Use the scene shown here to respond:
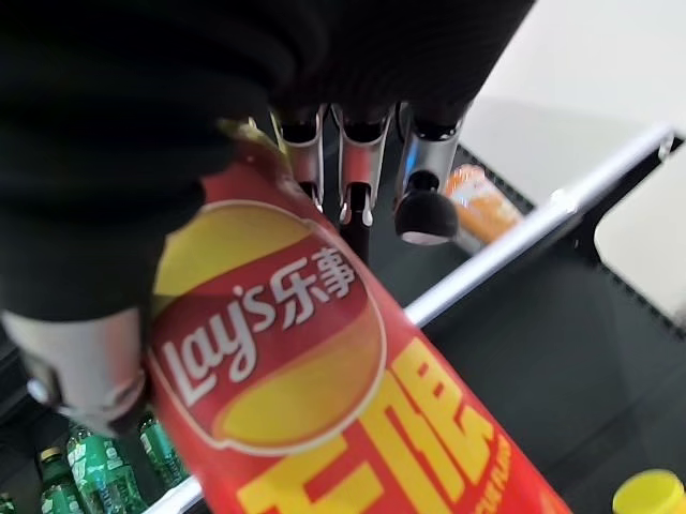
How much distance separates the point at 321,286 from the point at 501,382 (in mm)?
497

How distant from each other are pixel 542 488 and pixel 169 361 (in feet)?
0.290

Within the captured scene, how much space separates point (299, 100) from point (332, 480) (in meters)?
0.080

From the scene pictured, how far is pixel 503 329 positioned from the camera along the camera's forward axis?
50.0 cm

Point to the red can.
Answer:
(323, 395)

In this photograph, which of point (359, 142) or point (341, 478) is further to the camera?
point (359, 142)

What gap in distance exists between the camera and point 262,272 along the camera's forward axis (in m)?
0.076

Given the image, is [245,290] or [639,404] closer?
[245,290]

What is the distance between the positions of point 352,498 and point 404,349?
3.1 centimetres

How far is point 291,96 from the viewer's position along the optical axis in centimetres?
7.7

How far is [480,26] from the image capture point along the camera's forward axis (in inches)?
2.38

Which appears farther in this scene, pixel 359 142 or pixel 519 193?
pixel 519 193

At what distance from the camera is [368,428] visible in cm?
6.9

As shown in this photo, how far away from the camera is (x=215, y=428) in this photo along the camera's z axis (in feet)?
0.224

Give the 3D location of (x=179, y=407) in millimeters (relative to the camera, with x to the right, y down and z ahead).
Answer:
(-31, 28, 71)

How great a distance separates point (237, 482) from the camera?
65 millimetres

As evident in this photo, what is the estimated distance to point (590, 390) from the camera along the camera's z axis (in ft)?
1.496

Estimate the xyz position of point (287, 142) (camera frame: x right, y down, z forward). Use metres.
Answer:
(-0.015, -0.049, 0.128)
